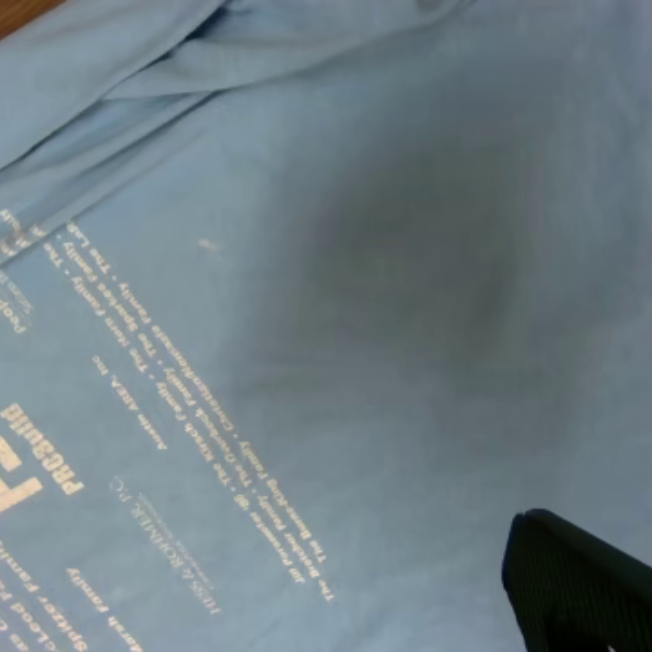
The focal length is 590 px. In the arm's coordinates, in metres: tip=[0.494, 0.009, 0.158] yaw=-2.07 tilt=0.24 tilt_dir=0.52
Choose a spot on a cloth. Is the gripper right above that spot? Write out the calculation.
Cloth: at (283, 283)
Spot straight below the gripper: (331, 294)
Error right in the picture ≈ -0.020 m
Error up in the picture ≈ 0.004 m
Picture right, in the arm's axes = (cos(yaw), sin(yaw)) = (cos(-2.07), sin(-2.07)) = (-0.479, -0.878)
Picture up, in the arm's axes = (-sin(yaw), cos(yaw)) = (0.878, -0.479)
Move = error right * picture right + error up * picture up = -0.020 * (-0.479, -0.878) + 0.004 * (0.878, -0.479) = (0.013, 0.016) m
Goal = tip + move = (0.494, 0.009) + (0.013, 0.016) = (0.507, 0.025) m
Length of the move = sqrt(0.013^2 + 0.016^2) = 0.021 m
Lined up (within 0.02 m)? 0.021 >= 0.02, so no
